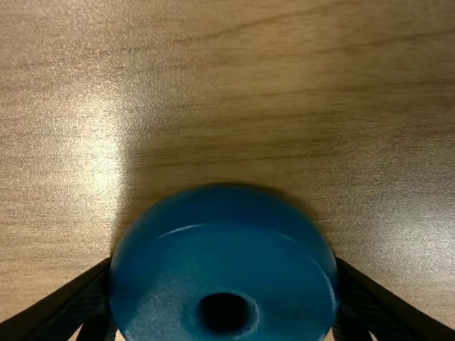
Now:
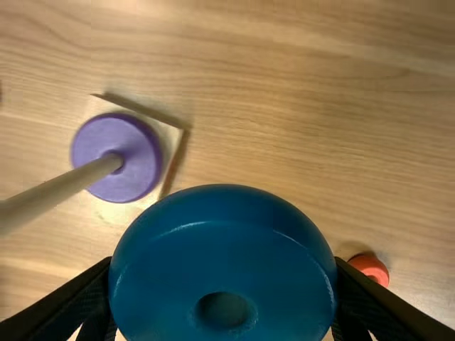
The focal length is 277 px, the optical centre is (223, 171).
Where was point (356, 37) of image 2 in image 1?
out of view
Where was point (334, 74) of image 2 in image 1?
[183, 32]
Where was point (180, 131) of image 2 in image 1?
out of view
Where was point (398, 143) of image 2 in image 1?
[448, 193]
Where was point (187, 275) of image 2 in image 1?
moved
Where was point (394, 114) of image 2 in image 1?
[427, 112]
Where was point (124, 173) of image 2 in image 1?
out of view
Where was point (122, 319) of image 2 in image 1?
on the gripper
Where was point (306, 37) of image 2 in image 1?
out of view
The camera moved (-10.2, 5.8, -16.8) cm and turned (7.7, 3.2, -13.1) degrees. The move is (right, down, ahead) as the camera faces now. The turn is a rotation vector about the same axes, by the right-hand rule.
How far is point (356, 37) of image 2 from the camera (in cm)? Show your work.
Same point in image 1: out of view, so can't triangulate
Depth ~ 22.8 cm
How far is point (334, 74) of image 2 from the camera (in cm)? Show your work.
Same point in image 1: (183, 32)
Lens distortion: small
Corrected for the turn = (183, 32) rotated by (-7.7, -3.2, 13.1) degrees = (197, 68)
Disparity in x = 197 - 334 = -137 px
Pixels from centre = 197 - 223 = -26 px
Depth = (focal length * move right - pixels from centre * move ahead) / disparity = (277 * (-10.2) - (-26) * (-16.8)) / (-137) = (-2825.4 - 436.8) / (-137) = -3262.2 / (-137) = 23.8 cm
